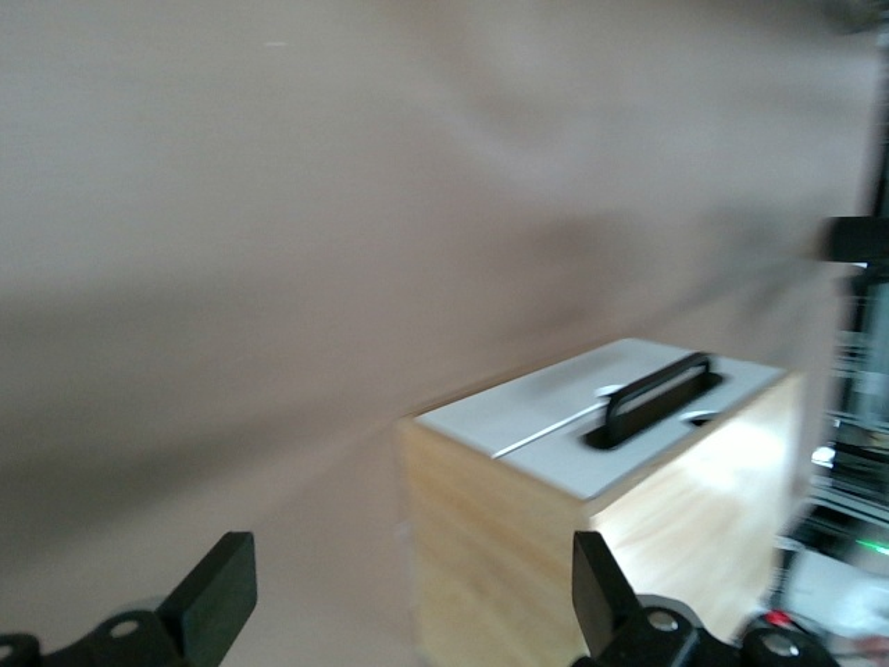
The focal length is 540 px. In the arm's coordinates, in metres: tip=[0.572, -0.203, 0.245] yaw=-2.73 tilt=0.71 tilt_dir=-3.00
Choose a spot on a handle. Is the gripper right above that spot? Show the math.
Handle: pixel (659, 378)
Spot straight below the gripper: (188, 363)
Error right in the image ≈ 0.313 m
Error up in the image ≈ -0.045 m
Image right, in the arm's axes = (cos(yaw), sin(yaw)) = (cos(-2.73), sin(-2.73)) = (-0.916, -0.400)
Image up, in the arm's axes = (-sin(yaw), cos(yaw)) = (0.400, -0.916)
Move = error right * image right + error up * image up = 0.313 * (-0.916, -0.400) + (-0.045) * (0.400, -0.916) = (-0.305, -0.084) m
Target = tip + move = (0.572, -0.203) + (-0.305, -0.084) = (0.267, -0.287) m
Length of the move = sqrt((-0.305)^2 + (-0.084)^2) = 0.316 m
Lined up (within 0.02 m)? 0.316 >= 0.02, so no
